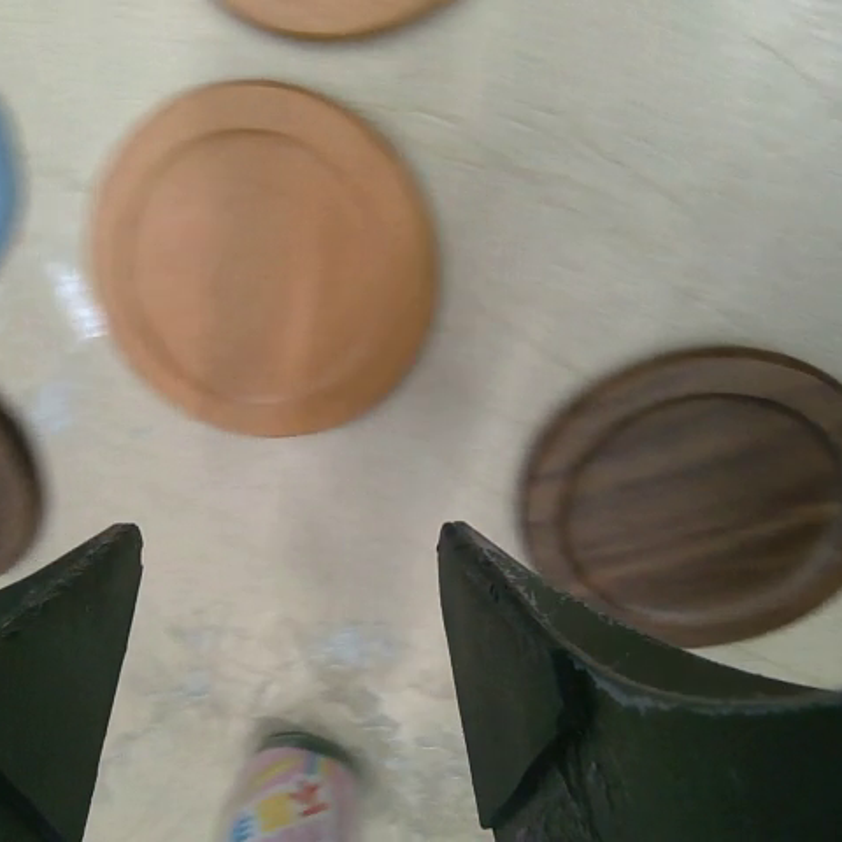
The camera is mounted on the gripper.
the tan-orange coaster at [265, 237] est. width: 8.9 centimeters
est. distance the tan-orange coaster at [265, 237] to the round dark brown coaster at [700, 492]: 13.0 centimeters
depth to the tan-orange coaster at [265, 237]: 16.8 centimeters
